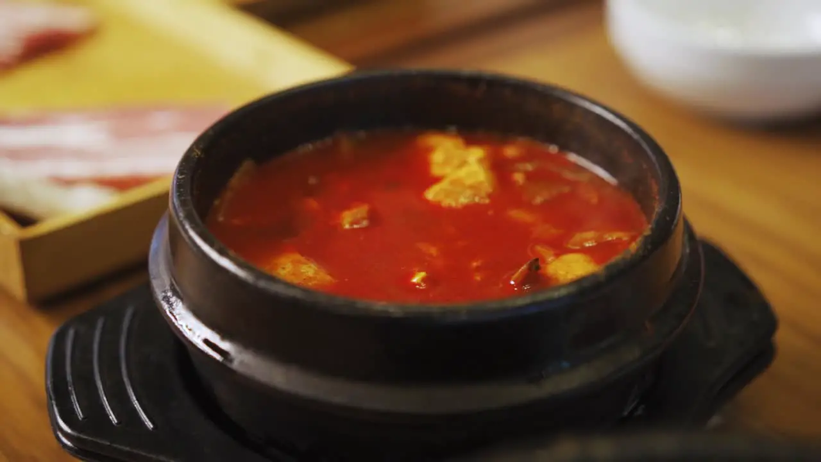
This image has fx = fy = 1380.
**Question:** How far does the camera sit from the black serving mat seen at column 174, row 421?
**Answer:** 16.8 inches

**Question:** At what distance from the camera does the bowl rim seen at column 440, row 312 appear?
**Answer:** 14.8 inches

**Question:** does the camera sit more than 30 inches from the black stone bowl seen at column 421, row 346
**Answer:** no

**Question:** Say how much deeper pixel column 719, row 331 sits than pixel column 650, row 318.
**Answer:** 2.4 inches

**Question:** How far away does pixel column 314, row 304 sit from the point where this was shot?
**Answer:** 14.9 inches

